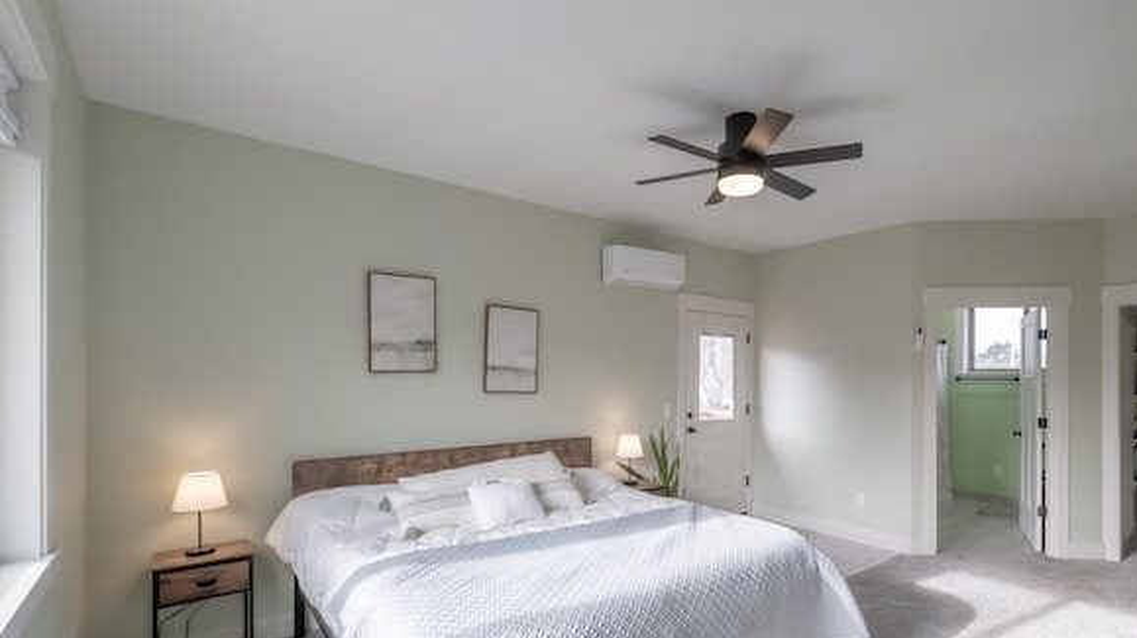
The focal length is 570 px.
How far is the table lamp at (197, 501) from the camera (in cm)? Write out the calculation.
Endpoints: (199, 470), (199, 555)
Actual size: about 39.6 cm
Apparent size = 555 - 470 = 85 px
Distance = focal length * actual size / apparent size = 570 * 39.6 / 85 = 265.6 cm
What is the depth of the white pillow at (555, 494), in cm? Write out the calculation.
Endpoints: (539, 499), (578, 488)
Actual size: about 23.8 cm
Apparent size = sqrt((578 - 539)^2 + (499 - 488)^2) = 41 px
Distance = focal length * actual size / apparent size = 570 * 23.8 / 41 = 330.9 cm
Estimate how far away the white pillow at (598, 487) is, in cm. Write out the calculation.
Endpoints: (575, 485), (625, 485)
Actual size: about 32.7 cm
Apparent size = 625 - 575 = 50 px
Distance = focal length * actual size / apparent size = 570 * 32.7 / 50 = 372.8 cm
